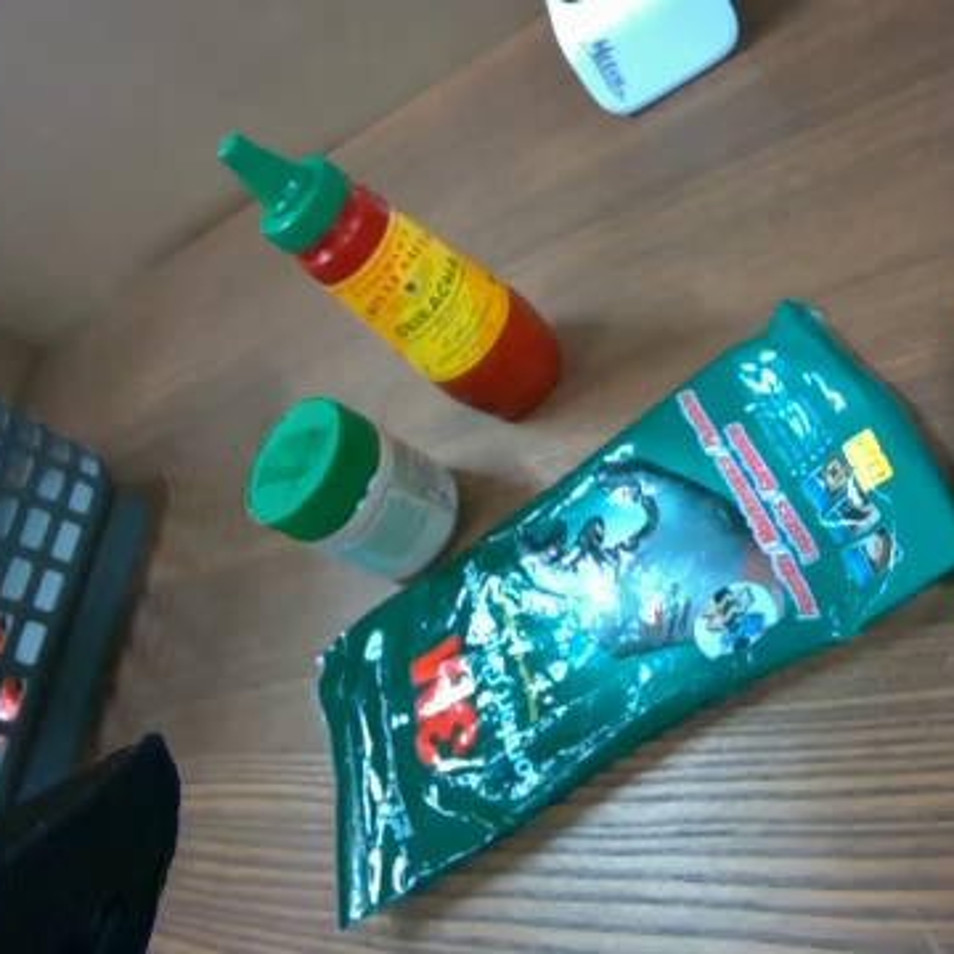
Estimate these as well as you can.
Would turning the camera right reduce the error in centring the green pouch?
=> Yes
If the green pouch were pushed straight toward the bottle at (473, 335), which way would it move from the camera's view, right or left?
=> Left
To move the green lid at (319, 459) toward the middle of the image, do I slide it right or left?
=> Right
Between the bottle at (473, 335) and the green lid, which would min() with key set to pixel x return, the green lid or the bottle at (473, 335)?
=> The green lid
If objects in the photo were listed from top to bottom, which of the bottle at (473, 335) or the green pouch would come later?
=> The green pouch
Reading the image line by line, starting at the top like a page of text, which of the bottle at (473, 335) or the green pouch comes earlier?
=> The bottle
